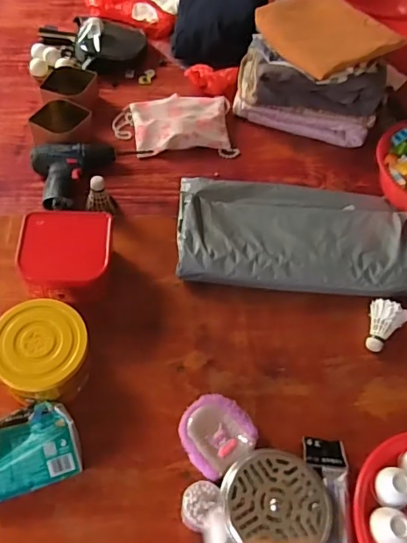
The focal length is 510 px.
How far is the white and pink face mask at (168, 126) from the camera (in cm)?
109.2
